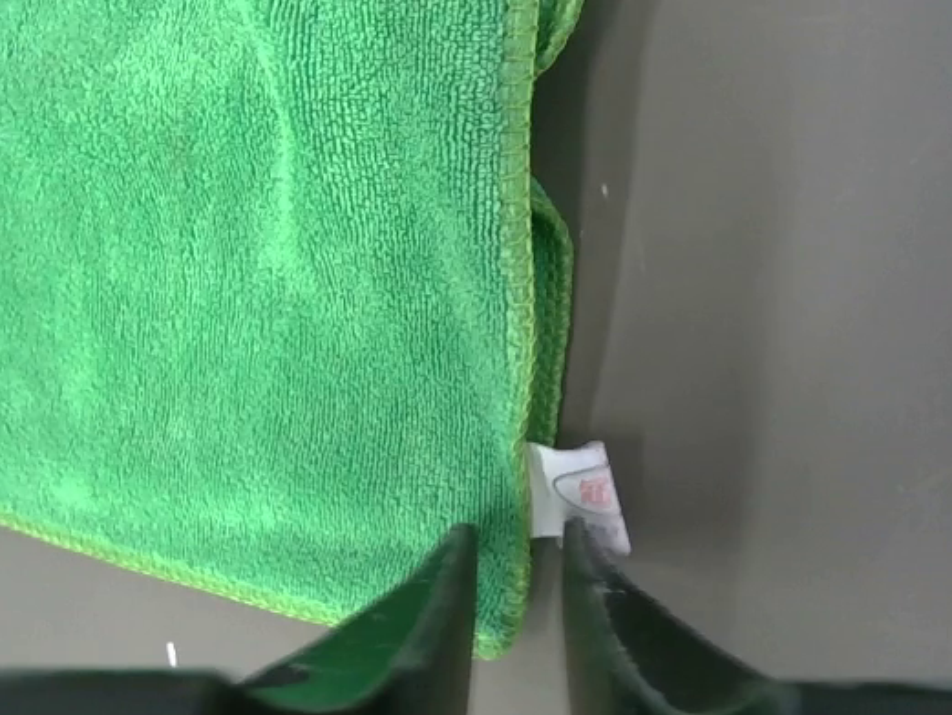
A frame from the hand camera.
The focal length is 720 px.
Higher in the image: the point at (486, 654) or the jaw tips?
the jaw tips
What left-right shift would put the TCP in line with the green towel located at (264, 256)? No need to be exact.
54mm left
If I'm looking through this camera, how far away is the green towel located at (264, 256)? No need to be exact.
152mm
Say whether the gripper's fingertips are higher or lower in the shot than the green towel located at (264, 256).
lower
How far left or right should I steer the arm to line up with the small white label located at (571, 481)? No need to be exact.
10mm right
